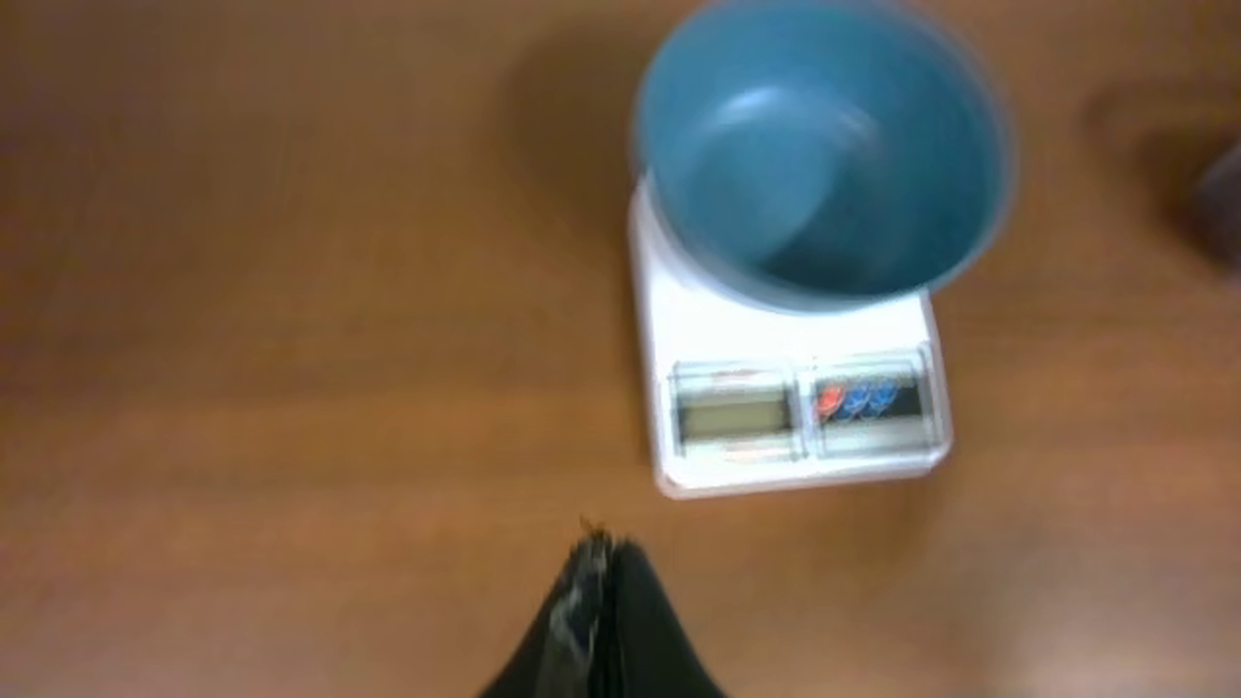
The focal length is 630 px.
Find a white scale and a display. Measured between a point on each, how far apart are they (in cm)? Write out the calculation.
White scale: pixel (799, 396), depth ~ 33.0 cm
Display: pixel (718, 415), depth ~ 32.5 cm
Gap across the image ~ 4.5 cm
Depth gap = 33.0 - 32.5 = 0.5 cm
Distance = sqrt(gap across the image**2 + depth gap**2) = sqrt(4.5**2 + 0.5**2) = 4.5 cm
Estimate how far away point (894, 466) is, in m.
0.33
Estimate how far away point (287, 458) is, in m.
0.32
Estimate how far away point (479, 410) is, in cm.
33.4
